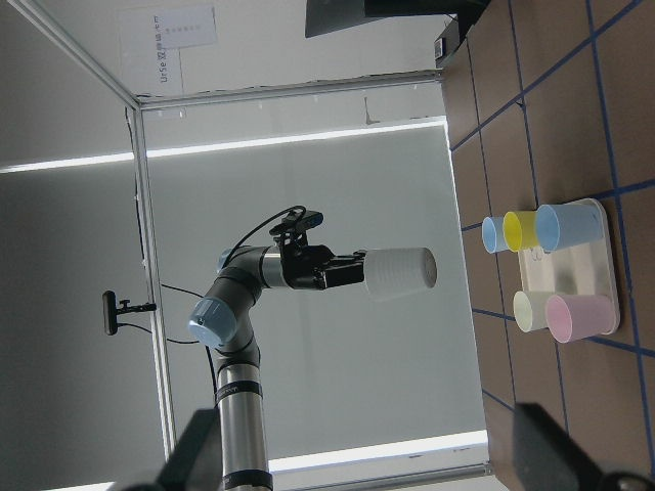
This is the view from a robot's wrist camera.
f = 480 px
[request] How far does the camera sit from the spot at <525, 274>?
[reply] 1036 millimetres from the camera.
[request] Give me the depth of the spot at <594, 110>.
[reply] It's about 736 millimetres away.
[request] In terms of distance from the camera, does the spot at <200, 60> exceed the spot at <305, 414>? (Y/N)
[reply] Y
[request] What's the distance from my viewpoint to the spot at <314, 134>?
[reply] Somewhere near 2344 millimetres.
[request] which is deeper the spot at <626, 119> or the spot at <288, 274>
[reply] That's the spot at <288, 274>.
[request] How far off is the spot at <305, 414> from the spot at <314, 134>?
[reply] They're about 1349 millimetres apart.
